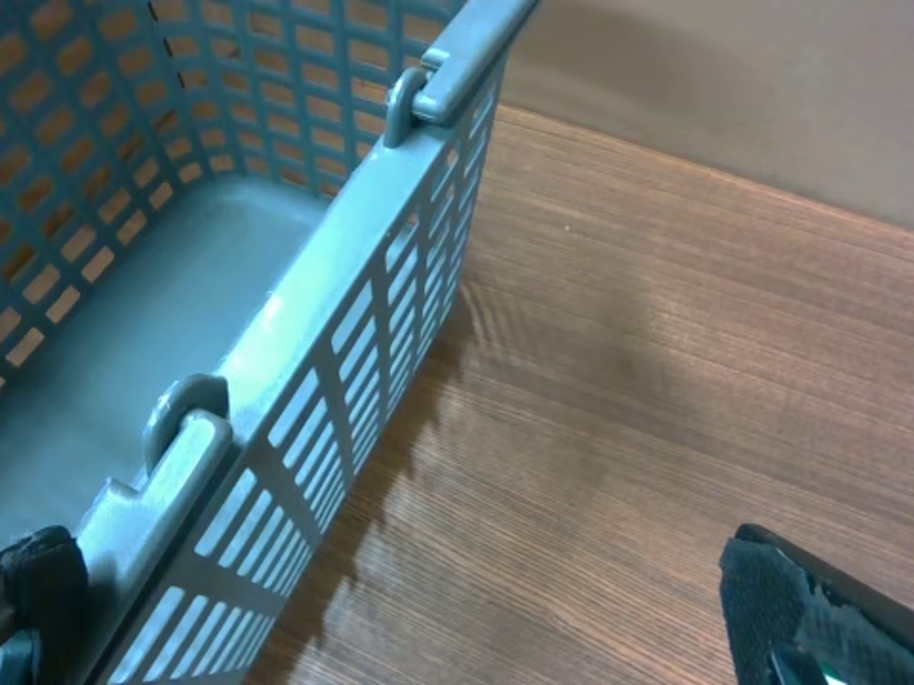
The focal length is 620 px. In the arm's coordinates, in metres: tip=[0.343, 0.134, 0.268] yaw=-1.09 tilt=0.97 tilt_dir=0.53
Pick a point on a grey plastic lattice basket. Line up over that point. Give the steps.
Grey plastic lattice basket: pixel (39, 134)
Where the gripper would land: (436, 653)
Offset right in the image ~ -0.221 m
Offset up in the image ~ 0.257 m
Image right, in the arm's axes = (cos(yaw), sin(yaw)) = (cos(-1.09), sin(-1.09)) = (0.462, -0.887)
Image up, in the arm's axes = (-sin(yaw), cos(yaw)) = (0.887, 0.462)
Move = offset right * image right + offset up * image up = -0.221 * (0.462, -0.887) + 0.257 * (0.887, 0.462) = (0.126, 0.315) m
New position = tip + move = (0.343, 0.134) + (0.126, 0.315) = (0.469, 0.449) m
Length of the move = sqrt(0.126**2 + 0.315**2) = 0.339 m
Lined up before moving (within 0.02 m)? 0.339 >= 0.02, so no
